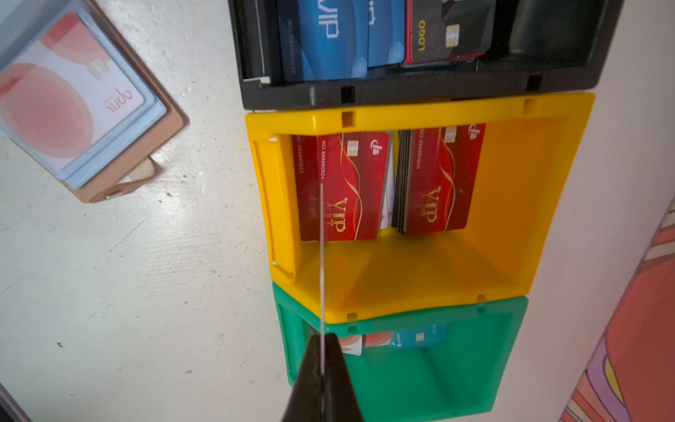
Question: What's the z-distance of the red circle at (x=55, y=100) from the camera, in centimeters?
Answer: approx. 14.7 cm

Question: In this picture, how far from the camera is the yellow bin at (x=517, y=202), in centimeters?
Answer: approx. 16.5 cm

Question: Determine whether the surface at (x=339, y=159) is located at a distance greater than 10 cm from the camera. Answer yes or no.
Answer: yes

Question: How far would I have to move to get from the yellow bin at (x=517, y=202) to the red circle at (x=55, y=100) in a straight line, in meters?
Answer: approx. 0.305 m

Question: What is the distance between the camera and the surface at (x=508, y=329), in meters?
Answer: approx. 0.184 m

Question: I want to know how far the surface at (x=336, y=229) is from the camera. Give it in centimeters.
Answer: approx. 20.7 cm

